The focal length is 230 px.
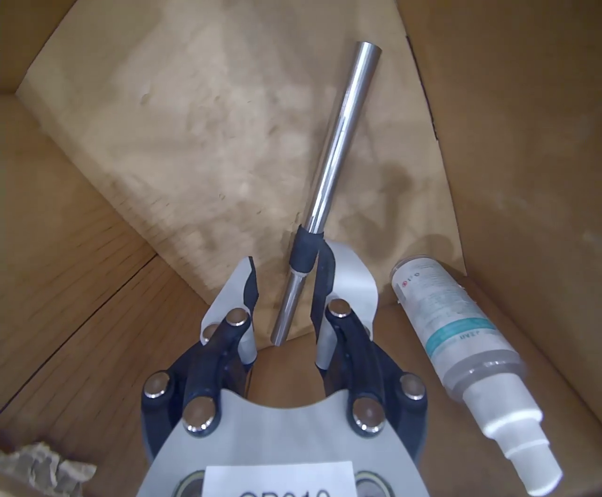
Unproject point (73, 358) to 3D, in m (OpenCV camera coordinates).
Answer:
(-0.117, 0.061, 0.114)

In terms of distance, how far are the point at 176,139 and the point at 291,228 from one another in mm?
102

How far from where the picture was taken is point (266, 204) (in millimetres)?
171

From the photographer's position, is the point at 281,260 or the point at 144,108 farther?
the point at 281,260

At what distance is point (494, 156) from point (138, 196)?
0.747 ft

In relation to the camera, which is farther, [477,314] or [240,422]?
[477,314]

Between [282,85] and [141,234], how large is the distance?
15.6 cm

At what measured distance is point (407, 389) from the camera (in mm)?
66

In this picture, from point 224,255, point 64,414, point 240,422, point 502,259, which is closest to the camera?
point 240,422

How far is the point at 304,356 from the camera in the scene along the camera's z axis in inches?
8.49

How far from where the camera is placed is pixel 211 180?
16.3 cm

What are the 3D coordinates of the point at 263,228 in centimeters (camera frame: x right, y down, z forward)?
(-2.4, -1.2, 18.1)

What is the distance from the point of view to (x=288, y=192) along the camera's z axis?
0.167 m

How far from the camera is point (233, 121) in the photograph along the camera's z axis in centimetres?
14.5

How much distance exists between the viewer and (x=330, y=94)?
13.7 cm

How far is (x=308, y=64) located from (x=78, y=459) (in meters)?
0.241

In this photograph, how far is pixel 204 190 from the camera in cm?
16.7

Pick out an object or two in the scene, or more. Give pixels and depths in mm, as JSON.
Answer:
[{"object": "box walls", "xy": [70, 263], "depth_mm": 132}, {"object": "white spray bottle", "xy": [461, 342], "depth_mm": 118}, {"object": "shiny metal rod", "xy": [339, 154], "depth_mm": 144}]
